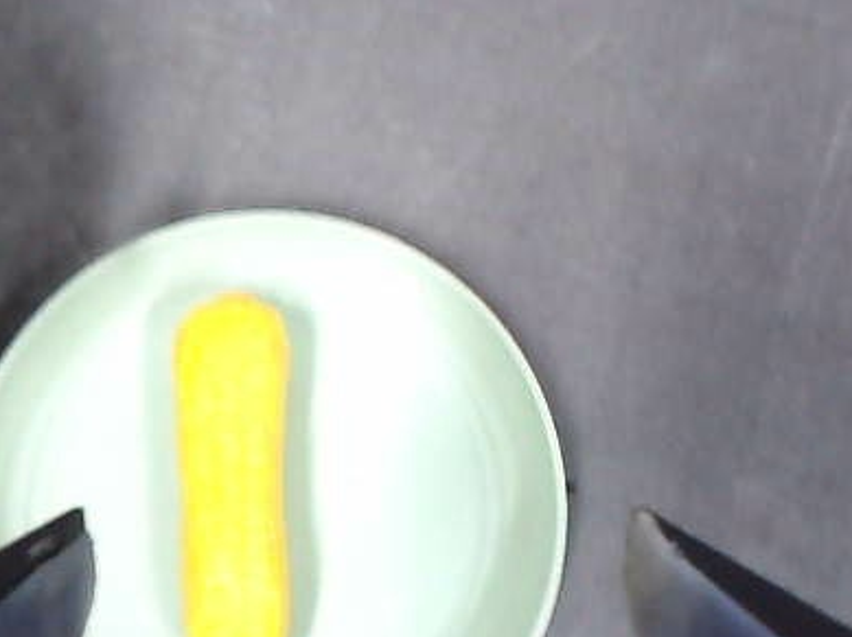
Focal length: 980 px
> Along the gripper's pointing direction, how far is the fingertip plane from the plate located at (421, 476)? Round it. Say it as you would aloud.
nineteen centimetres
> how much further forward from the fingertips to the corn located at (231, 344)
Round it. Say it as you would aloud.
nineteen centimetres
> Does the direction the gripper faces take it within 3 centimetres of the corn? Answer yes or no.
no
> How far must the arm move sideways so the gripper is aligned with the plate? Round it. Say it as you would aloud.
right: two centimetres
